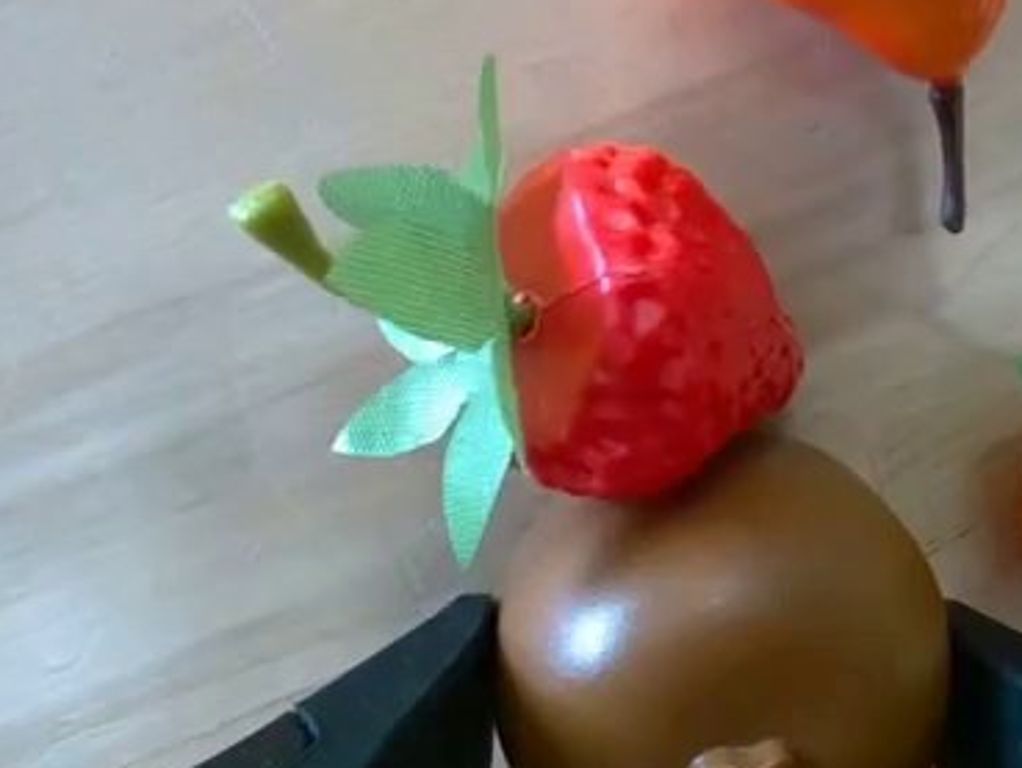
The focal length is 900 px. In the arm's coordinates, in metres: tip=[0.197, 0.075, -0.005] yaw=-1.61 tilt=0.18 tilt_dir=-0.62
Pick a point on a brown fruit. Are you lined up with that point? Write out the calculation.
Brown fruit: pixel (724, 666)
Spot straight below the gripper: (703, 649)
Error right in the picture ≈ -0.003 m
Error up in the picture ≈ 0.010 m
Picture right, in the arm's axes = (cos(yaw), sin(yaw)) = (cos(-1.61), sin(-1.61)) = (-0.039, -0.999)
Picture up, in the arm's axes = (-sin(yaw), cos(yaw)) = (0.999, -0.039)
Move = error right × picture right + error up × picture up = -0.003 × (-0.039, -0.999) + 0.010 × (0.999, -0.039) = (0.010, 0.003) m
Goal = tip + move = (0.197, 0.075) + (0.010, 0.003) = (0.207, 0.078) m
Distance to move = √(0.010² + 0.003²) = 0.010 m
Lined up (within 0.02 m)? 0.010 < 0.02, so yes
